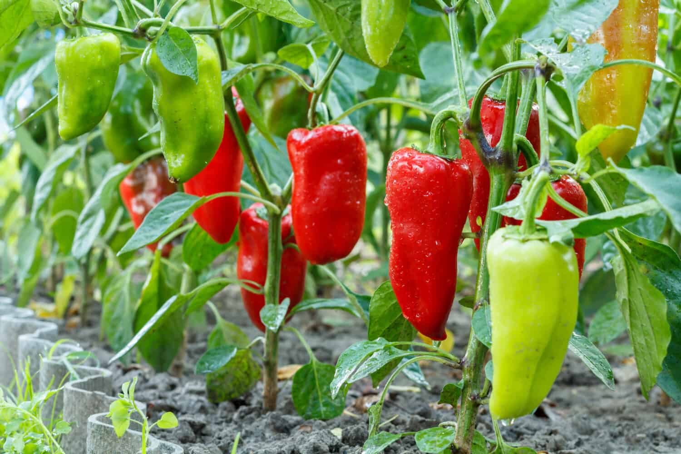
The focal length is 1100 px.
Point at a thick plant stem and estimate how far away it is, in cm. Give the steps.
Pixel: (272, 299)
Opposite edges: (269, 410), (275, 212)
Apparent size = sqrt((275 - 269)^2 + (410 - 212)^2) = 198 px
Actual size: about 18.9 cm
Depth = focal length * actual size / apparent size = 1100 * 18.9 / 198 = 105.0 cm
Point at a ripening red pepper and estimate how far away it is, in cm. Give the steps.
Pixel: (426, 233)
Opposite edges: (425, 334), (426, 155)
Apparent size = sqrt((426 - 425)^2 + (334 - 155)^2) = 179 px
Actual size: about 13.1 cm
Depth = focal length * actual size / apparent size = 1100 * 13.1 / 179 = 80.5 cm
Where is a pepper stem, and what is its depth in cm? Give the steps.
Pixel: (438, 130)
Opposite edges: (432, 153), (448, 107)
Apparent size = sqrt((448 - 432)^2 + (153 - 107)^2) = 49 px
Actual size: about 3.6 cm
Depth = focal length * actual size / apparent size = 1100 * 3.6 / 49 = 80.8 cm
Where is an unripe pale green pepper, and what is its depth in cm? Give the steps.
Pixel: (529, 318)
Opposite edges: (521, 415), (535, 239)
Apparent size = sqrt((535 - 521)^2 + (415 - 239)^2) = 177 px
Actual size: about 10.4 cm
Depth = focal length * actual size / apparent size = 1100 * 10.4 / 177 = 64.6 cm
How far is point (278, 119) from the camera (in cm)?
121.4
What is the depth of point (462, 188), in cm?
79.2
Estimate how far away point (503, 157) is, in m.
0.755
